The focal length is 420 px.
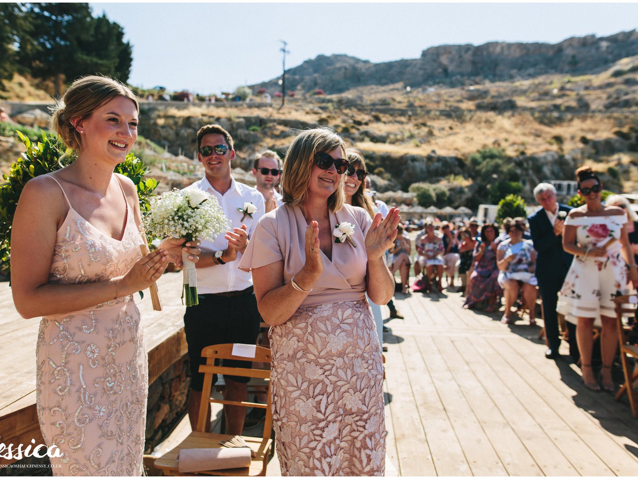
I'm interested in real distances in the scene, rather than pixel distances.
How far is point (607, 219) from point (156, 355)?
4632 mm

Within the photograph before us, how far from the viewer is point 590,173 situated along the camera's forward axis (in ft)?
14.6

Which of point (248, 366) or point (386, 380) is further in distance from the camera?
point (386, 380)

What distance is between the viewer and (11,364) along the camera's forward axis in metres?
2.69

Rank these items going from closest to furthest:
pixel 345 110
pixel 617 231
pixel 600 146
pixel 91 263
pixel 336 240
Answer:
pixel 91 263, pixel 336 240, pixel 617 231, pixel 600 146, pixel 345 110

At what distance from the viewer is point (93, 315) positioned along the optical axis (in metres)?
1.77

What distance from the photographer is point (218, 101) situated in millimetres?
58717

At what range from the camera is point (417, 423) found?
3.81m

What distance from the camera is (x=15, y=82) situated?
4468cm

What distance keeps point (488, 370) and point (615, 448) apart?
1.71 m

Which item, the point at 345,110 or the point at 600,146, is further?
the point at 345,110

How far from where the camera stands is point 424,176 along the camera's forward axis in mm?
45291

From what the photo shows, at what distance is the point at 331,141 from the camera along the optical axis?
209 cm

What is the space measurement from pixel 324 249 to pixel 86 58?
50.0 meters

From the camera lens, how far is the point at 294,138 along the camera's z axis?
2198 mm

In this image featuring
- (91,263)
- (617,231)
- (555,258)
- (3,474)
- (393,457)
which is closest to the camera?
(91,263)

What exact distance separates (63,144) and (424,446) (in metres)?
3.33

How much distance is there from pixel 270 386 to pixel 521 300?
23.6 ft

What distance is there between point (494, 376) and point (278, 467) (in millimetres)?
2859

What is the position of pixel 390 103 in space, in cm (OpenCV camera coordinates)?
(1259, -2397, 7386)

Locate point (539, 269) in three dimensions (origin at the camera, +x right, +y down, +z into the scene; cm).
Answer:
(292, 40, 558)

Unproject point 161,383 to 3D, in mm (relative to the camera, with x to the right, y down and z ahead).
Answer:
(-1380, 1260, 3650)

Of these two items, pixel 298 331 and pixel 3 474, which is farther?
pixel 3 474
